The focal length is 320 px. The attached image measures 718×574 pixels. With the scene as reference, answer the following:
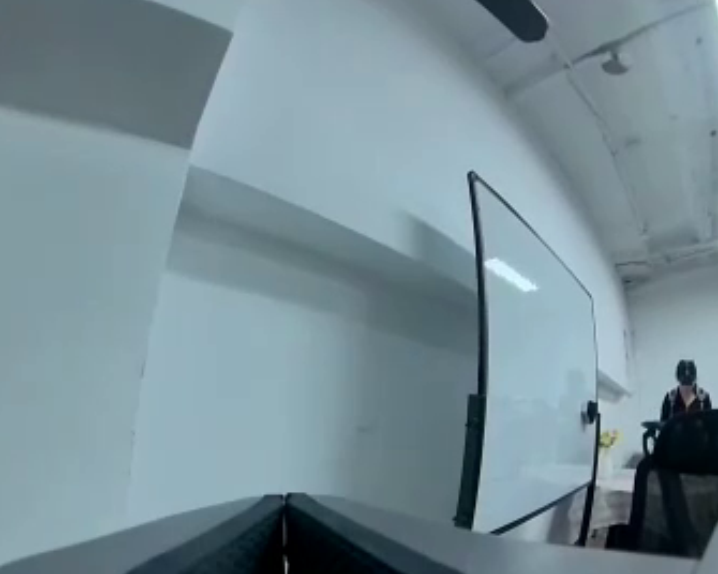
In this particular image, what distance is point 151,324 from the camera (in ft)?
1.231

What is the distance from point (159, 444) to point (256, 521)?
0.565 metres

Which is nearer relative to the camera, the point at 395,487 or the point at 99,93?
the point at 99,93

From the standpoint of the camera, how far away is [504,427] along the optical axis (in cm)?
73.0

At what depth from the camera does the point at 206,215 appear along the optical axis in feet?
2.077

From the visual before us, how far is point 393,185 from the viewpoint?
0.874 m

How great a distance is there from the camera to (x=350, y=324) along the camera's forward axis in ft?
2.742

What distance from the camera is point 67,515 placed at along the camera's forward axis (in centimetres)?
23.4

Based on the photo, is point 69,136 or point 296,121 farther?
point 296,121

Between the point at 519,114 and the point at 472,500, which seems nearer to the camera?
the point at 472,500

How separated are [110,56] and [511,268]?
0.998 metres

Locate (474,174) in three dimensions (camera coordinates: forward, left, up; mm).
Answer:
(886, -318, 307)

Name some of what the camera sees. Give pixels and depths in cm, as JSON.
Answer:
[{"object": "whiteboard", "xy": [534, 367], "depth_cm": 90.8}, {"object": "white pillar", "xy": [26, 358], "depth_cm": 25.8}]

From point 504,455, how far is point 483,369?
0.761 feet

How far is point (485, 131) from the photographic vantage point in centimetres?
152.9

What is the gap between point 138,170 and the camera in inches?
16.15

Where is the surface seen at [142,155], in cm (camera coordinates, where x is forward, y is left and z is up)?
(41.9, 31.9, 21.8)

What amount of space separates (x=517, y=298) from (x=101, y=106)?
1.021 meters
